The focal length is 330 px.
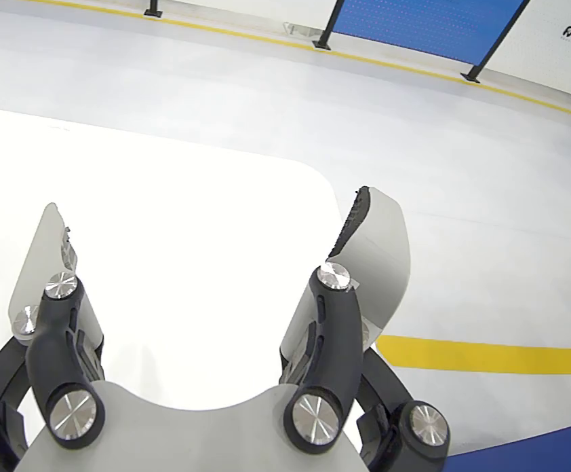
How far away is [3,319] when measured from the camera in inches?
8.91

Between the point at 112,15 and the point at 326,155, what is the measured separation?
181.8 centimetres

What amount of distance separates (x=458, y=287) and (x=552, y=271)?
1.955ft

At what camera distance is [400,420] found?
0.09 m

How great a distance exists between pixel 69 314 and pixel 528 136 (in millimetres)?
3184

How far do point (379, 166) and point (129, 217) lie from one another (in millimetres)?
1599

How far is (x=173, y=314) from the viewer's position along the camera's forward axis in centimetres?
28.0

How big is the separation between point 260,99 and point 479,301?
4.568 ft

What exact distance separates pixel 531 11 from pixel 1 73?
12.666 feet

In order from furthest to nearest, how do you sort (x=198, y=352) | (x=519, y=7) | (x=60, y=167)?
(x=519, y=7) → (x=60, y=167) → (x=198, y=352)

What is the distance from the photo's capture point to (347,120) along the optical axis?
6.393 ft

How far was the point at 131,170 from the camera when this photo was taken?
35.7 cm

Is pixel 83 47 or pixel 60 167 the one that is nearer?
pixel 60 167

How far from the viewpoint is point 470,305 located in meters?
1.39

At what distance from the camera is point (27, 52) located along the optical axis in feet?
4.51

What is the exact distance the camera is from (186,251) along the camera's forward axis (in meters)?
0.32

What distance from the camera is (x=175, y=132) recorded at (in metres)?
1.38

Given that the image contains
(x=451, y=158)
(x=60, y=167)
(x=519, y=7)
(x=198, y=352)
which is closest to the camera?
(x=198, y=352)

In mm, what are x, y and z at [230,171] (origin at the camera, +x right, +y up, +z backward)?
(-74, 80, -407)

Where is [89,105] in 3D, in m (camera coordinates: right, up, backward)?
(-0.911, 0.594, -1.297)

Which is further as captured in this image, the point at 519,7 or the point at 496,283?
the point at 519,7

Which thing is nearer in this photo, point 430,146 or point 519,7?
point 430,146

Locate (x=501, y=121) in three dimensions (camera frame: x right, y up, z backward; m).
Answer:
(1.587, 0.844, -2.636)
